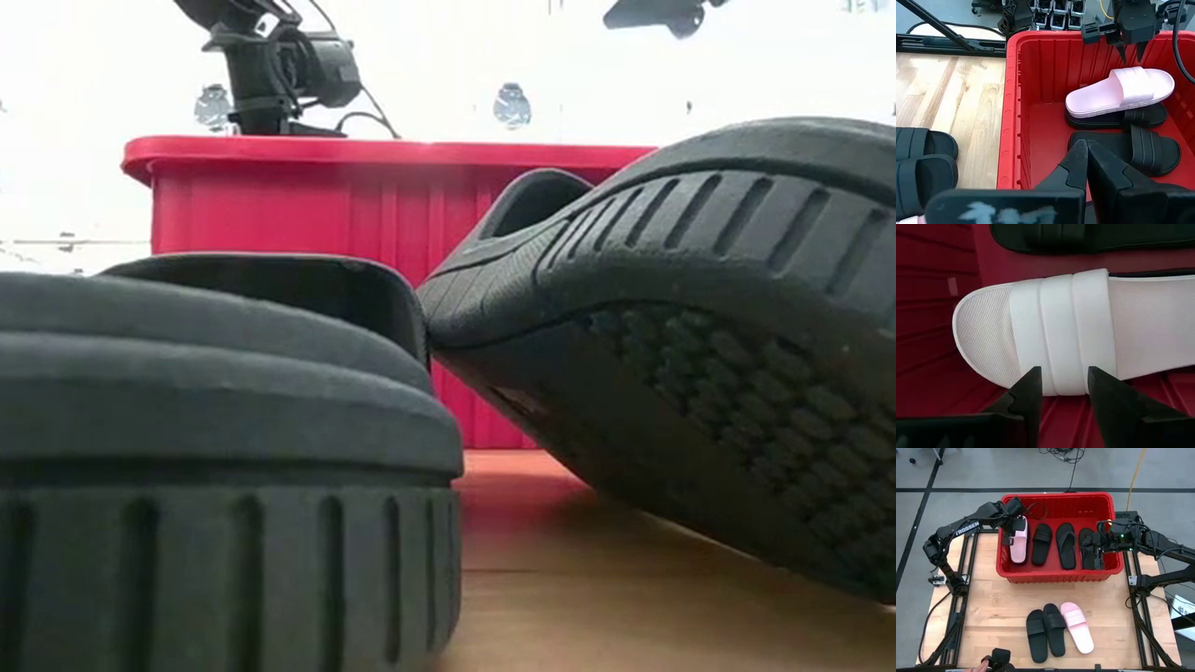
The estimated depth of the black slide seen at [1127, 118] from the camera is 45.9cm.
Between pixel [967, 68] and pixel [1007, 192], the nearer to the camera turns out to be pixel [1007, 192].
The camera sees pixel [932, 20] at a depth of 59.2cm.
